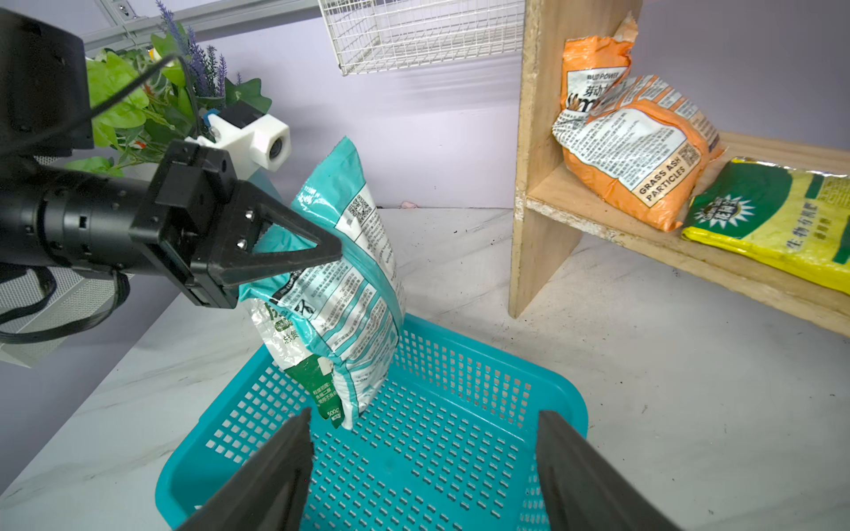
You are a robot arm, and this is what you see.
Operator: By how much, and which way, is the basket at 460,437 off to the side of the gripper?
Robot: right: 5 cm
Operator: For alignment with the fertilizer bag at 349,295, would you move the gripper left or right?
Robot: left
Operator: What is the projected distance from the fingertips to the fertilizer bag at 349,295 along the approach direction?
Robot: about 13 cm
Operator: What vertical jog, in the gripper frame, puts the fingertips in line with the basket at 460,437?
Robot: down: 25 cm
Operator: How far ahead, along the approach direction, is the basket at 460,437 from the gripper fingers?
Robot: about 17 cm
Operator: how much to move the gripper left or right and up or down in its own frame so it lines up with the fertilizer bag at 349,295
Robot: left: 6 cm; down: 4 cm
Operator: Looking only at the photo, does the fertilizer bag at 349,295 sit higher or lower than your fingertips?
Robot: higher
